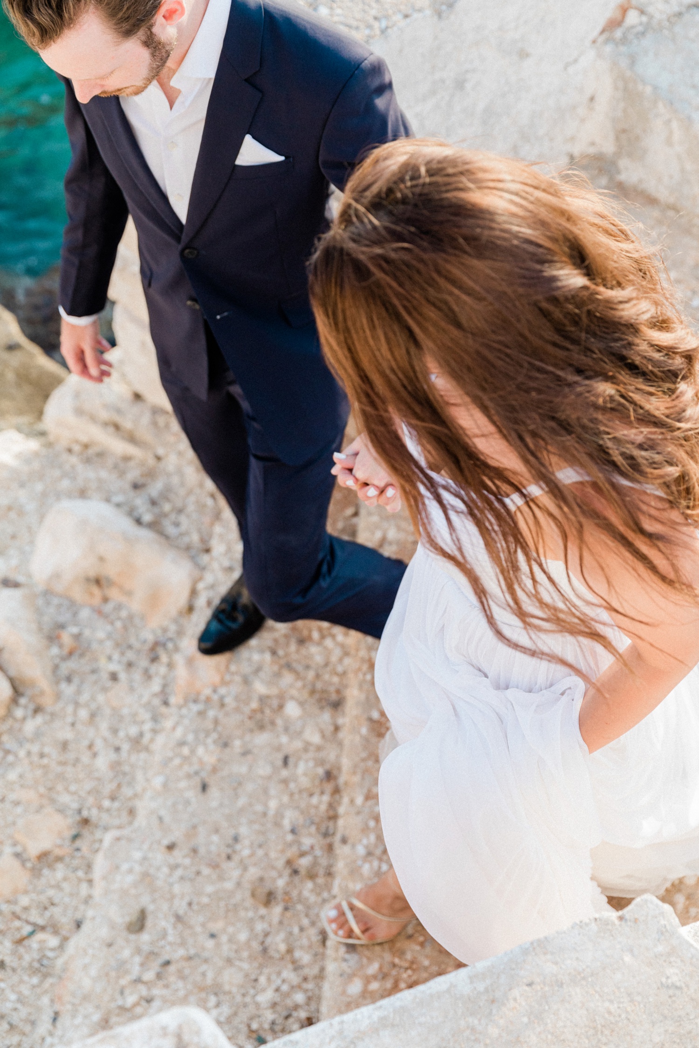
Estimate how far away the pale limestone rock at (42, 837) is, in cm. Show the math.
Edge pixels: (23, 848), (64, 816)
Actual size ≈ 17.0 cm
Size in the image = √((64 − 23)² + (848 − 816)²) = 52 px
Focal length ≈ 800 px
Depth = focal length × actual size ÷ size in the image = 800 × 17.0 ÷ 52 = 261.5 cm
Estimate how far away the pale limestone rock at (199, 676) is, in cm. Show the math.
Edge pixels: (189, 640), (189, 696)
Actual size ≈ 19.7 cm
Size in the image = 696 − 640 = 56 px
Depth = focal length × actual size ÷ size in the image = 800 × 19.7 ÷ 56 = 281.4 cm
